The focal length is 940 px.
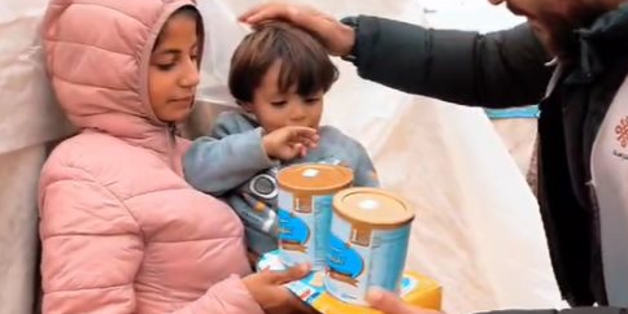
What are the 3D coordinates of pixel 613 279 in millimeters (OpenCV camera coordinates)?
(551, 226, 1700)

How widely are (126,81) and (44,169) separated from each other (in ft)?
0.79

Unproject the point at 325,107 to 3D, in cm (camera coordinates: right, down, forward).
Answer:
(4, -16, 292)

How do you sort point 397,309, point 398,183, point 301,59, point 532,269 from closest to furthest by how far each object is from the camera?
point 397,309 < point 301,59 < point 398,183 < point 532,269

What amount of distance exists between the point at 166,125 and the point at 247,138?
0.61ft

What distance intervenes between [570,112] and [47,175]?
103 centimetres

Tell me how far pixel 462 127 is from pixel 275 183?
1548 mm

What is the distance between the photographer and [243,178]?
80.2 inches

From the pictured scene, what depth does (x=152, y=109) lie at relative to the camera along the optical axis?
1.97 metres

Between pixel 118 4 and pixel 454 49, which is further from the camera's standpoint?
pixel 454 49

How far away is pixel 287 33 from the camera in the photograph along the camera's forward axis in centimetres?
219

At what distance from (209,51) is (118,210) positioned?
80 cm

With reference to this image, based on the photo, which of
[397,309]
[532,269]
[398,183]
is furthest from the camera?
[532,269]

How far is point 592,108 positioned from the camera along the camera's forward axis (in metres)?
1.63

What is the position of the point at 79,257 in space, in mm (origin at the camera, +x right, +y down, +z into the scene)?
(-432, 185, 1776)

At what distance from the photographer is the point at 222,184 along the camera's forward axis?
2029 millimetres

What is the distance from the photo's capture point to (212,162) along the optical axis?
203cm

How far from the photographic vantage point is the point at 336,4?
9.87 ft

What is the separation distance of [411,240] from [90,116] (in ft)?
4.59

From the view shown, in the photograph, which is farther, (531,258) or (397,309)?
(531,258)

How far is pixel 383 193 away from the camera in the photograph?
1.69m

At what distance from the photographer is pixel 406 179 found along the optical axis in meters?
3.11
